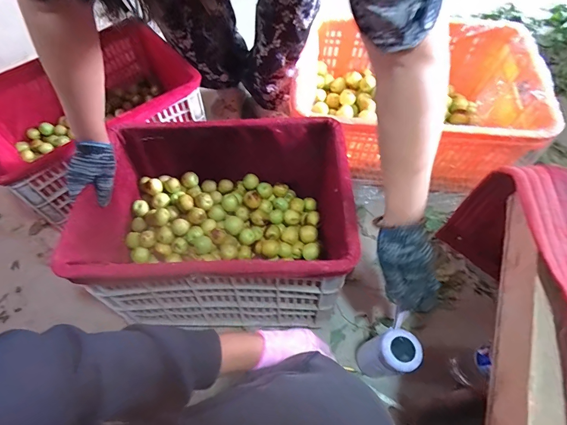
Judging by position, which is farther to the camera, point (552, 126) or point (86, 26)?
point (552, 126)

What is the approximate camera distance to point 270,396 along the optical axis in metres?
0.316

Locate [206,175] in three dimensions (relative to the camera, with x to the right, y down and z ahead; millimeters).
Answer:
(-193, -92, 829)

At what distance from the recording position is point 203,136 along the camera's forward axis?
0.737 m

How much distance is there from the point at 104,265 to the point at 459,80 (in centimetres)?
101.5

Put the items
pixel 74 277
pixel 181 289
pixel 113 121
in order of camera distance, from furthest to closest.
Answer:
pixel 113 121
pixel 181 289
pixel 74 277

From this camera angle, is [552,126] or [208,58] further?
[208,58]

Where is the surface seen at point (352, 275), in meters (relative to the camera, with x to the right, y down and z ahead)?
(0.162, 0.151, 0.821)

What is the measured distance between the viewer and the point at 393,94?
0.456 m

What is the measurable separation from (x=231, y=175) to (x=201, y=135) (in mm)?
139

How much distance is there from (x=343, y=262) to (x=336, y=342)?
0.327m

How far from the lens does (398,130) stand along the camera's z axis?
1.572ft

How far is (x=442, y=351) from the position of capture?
0.749 m

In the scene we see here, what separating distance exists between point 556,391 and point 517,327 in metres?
0.072

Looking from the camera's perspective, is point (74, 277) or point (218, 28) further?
point (218, 28)

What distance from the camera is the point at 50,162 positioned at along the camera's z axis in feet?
2.177

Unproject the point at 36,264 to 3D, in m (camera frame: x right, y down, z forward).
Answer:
(-0.636, 0.135, 0.823)

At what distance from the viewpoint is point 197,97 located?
78.7 centimetres

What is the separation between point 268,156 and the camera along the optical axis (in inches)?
30.91

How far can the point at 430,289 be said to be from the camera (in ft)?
1.822

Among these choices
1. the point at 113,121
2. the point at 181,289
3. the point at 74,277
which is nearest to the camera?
the point at 74,277

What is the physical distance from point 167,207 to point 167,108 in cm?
22.5

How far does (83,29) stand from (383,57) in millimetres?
459
